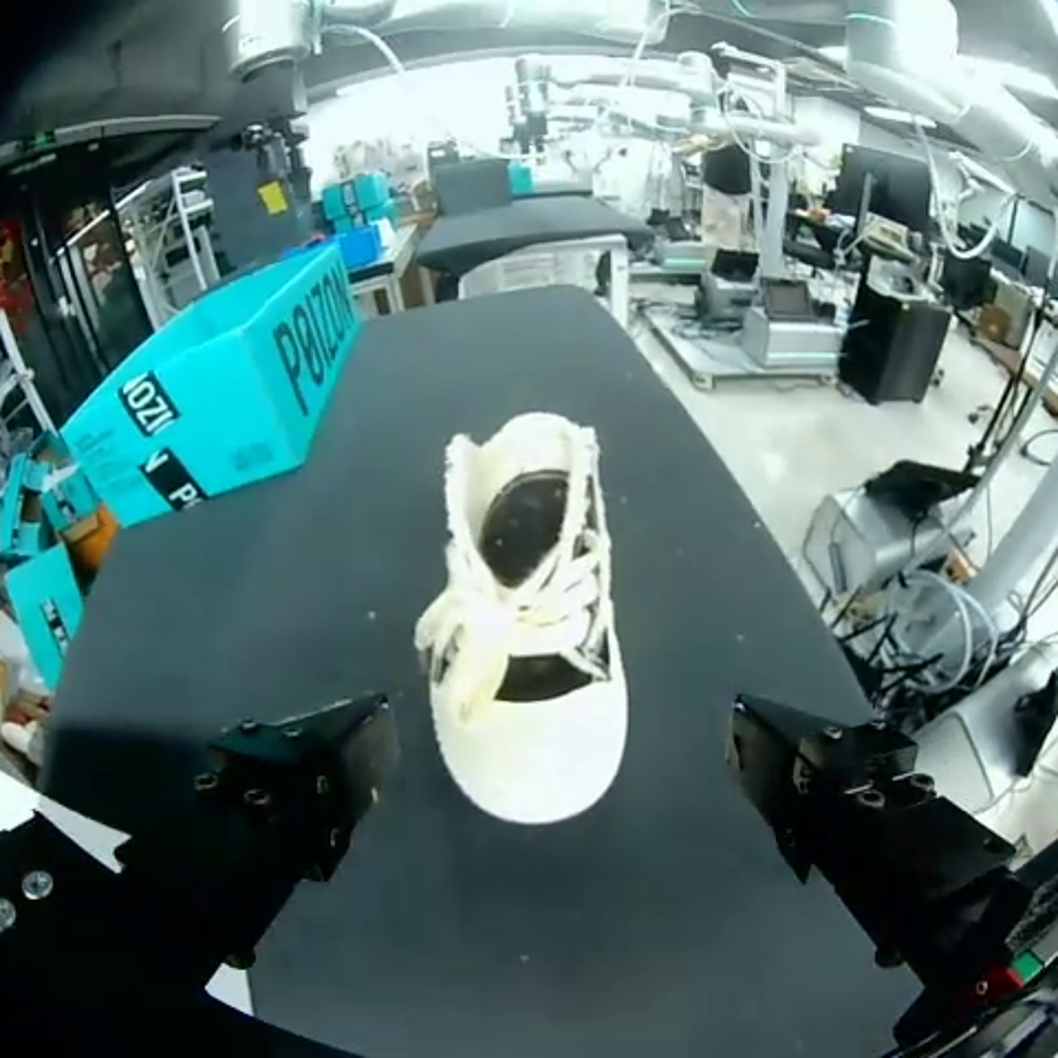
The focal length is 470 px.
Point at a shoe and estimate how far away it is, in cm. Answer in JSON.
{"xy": [523, 640], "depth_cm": 19.2}
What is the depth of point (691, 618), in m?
0.272
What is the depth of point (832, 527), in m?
0.955
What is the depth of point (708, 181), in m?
1.938
